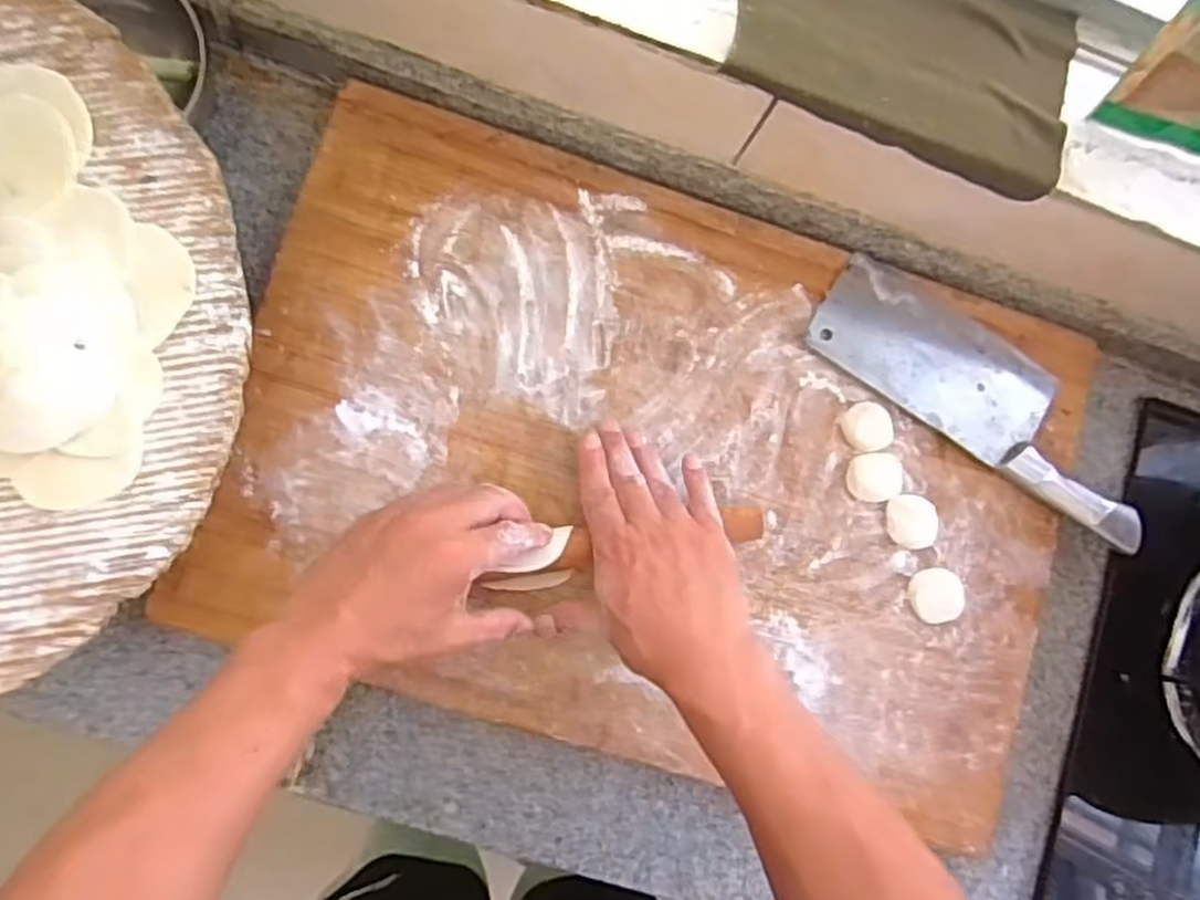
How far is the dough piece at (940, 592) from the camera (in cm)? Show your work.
Edge pixels: (907, 596), (965, 596)
Real size: about 4.1 cm
Size in pixels = 965 - 907 = 58 px
Focal length: about 810 px
Distance from the camera = focal length * real size / size in pixels = 810 * 4.1 / 58 = 57.3 cm
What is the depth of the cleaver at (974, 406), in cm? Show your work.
Edge pixels: (814, 312), (1142, 530)
Real size: about 29.0 cm
Size in pixels = sqrt((1142 - 814)^2 + (530 - 312)^2) = 394 px
Distance from the camera = focal length * real size / size in pixels = 810 * 29.0 / 394 = 59.6 cm
